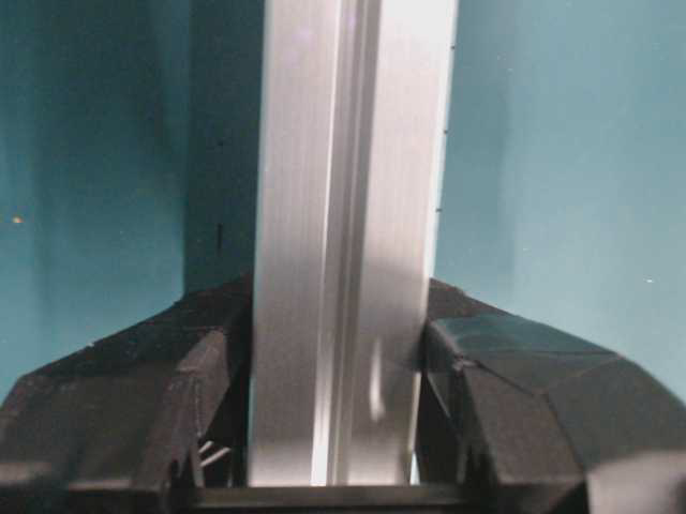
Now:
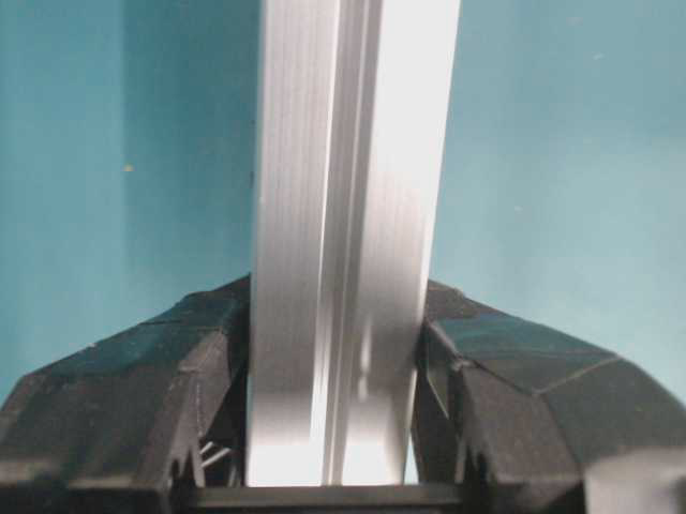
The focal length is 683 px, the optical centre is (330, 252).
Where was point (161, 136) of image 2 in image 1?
[51, 152]
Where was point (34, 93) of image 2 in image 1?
out of view
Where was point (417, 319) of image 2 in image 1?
moved
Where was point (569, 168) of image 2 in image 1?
out of view
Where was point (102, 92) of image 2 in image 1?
out of view
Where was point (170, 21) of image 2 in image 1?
out of view
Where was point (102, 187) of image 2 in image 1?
out of view
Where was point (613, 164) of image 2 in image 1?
out of view
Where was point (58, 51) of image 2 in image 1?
out of view
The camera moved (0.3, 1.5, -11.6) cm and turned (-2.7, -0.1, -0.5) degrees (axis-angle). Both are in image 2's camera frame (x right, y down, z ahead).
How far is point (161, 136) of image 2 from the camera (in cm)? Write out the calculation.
Same point in image 1: (51, 152)
Lens distortion: small
Without the rotation = (51, 152) rotated by (2.7, 0.1, 0.5) degrees = (51, 117)
Parallax in x = 51 - 161 = -110 px
Pixels from centre = 51 - 330 = -279 px
Depth = (focal length * move right - pixels from centre * move ahead) / parallax = (683 * 0.3 - (-279) * (-11.6)) / (-110) = (204.9 - 3236.4) / (-110) = -3031.5 / (-110) = 27.6 cm
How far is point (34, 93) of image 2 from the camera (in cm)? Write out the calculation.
Same point in image 1: out of view, so can't triangulate
Depth ≈ 26.3 cm
